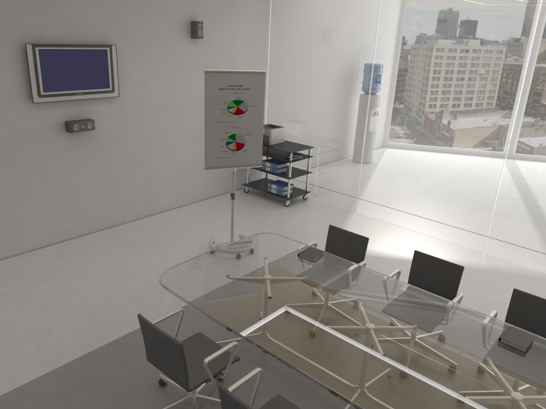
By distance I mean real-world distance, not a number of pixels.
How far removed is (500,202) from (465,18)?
2.19 m

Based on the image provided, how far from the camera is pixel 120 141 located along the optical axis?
19.3 ft

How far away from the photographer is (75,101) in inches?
209

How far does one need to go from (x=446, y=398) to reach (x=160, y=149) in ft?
16.1

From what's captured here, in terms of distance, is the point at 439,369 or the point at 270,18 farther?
the point at 270,18

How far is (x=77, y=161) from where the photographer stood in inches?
217

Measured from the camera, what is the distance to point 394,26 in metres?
6.01

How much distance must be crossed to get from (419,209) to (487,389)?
399 centimetres

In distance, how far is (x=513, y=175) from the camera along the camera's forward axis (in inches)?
216

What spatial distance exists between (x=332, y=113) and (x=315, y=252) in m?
3.44

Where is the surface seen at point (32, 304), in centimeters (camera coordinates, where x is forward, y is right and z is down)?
(439, -224, 93)

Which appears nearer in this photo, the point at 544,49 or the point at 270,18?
the point at 544,49

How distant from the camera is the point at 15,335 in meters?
3.96

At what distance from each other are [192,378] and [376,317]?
1.26 metres

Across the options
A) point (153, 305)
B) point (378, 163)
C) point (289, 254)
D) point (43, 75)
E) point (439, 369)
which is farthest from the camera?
point (378, 163)

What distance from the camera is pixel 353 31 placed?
640 centimetres

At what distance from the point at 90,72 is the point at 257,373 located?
4059 mm

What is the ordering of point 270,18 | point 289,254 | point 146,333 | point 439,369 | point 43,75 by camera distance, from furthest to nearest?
point 270,18 > point 43,75 > point 289,254 > point 146,333 > point 439,369

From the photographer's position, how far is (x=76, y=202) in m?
5.65

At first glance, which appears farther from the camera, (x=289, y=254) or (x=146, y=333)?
(x=289, y=254)

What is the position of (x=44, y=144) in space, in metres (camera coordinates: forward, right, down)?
(5.18, -2.50, -0.66)

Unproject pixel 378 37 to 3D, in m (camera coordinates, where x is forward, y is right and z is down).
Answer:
(6.19, 1.38, -2.19)

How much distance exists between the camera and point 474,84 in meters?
5.54
